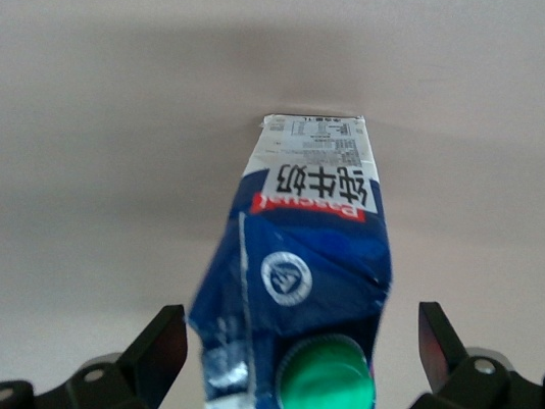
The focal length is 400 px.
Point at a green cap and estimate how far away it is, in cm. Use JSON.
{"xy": [324, 378], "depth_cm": 12.3}
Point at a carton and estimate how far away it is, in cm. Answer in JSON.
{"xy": [311, 237], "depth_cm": 14.4}
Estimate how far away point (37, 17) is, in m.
0.266
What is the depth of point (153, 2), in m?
0.263
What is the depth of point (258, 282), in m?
0.133
